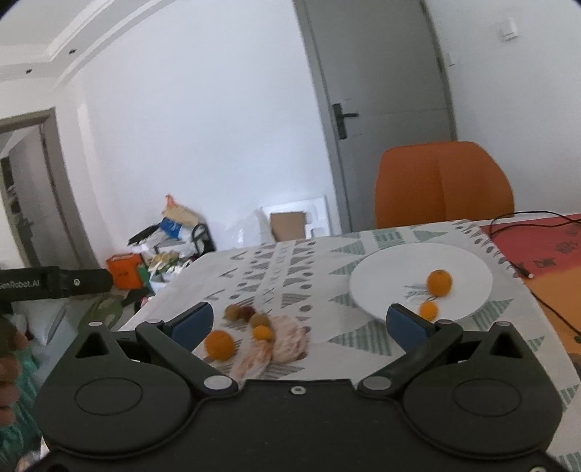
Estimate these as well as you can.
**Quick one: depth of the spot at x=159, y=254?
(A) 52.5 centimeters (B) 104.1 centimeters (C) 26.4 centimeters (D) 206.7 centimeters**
D

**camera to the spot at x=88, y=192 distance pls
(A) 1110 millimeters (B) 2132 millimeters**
B

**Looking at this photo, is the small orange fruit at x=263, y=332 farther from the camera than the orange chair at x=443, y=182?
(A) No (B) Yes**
A

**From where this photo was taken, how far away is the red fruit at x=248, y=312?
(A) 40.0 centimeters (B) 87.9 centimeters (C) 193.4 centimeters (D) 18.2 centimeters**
A

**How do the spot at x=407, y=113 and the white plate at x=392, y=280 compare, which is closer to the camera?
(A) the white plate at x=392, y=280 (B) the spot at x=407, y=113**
A

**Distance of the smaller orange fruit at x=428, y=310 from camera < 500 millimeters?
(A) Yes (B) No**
A

